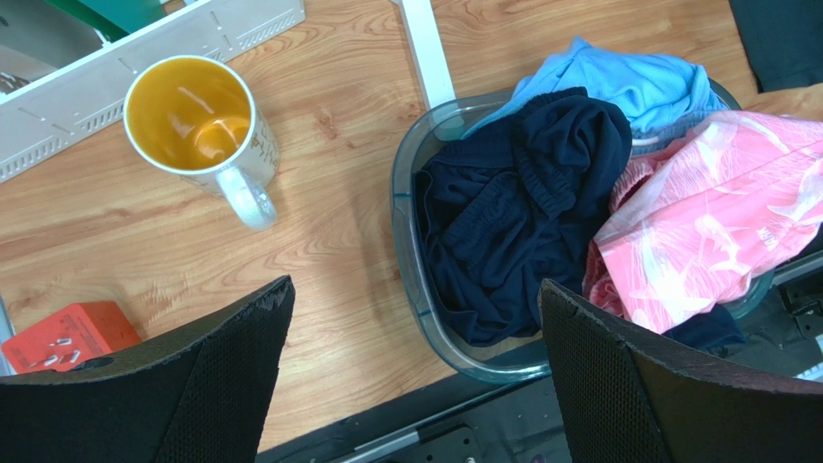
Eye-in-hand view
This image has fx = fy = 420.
To reach the dark navy garment @ [512, 187], the yellow-lined mug @ [198, 130] would have to move horizontally in the image, toward the right.
The horizontal direction the dark navy garment @ [512, 187] must move in the image to reach the red block @ [87, 332] is left.
In image terms, the vertical direction the red block @ [87, 332] must move to reach the yellow-lined mug @ [198, 130] is up.
The vertical direction in the picture that takes the red block @ [87, 332] to the dark navy garment @ [512, 187] is up.
